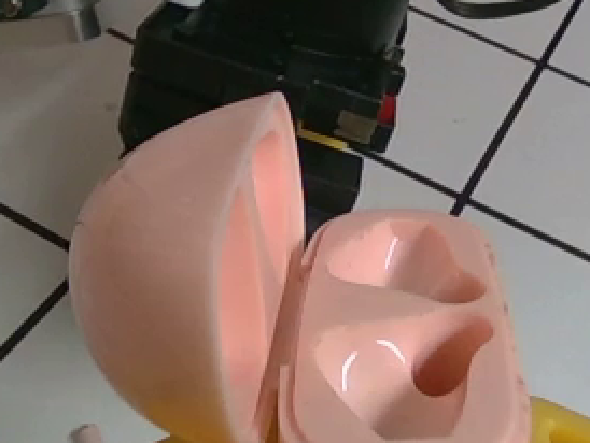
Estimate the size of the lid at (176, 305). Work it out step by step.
True size ≈ 2.8 cm
Edge pixels: (157, 422), (208, 112)
Apparent size = √((208 - 157)² + (422 - 112)²) = 314 px
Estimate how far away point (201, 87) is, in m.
0.20
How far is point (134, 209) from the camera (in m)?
0.07
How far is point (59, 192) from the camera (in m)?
0.31
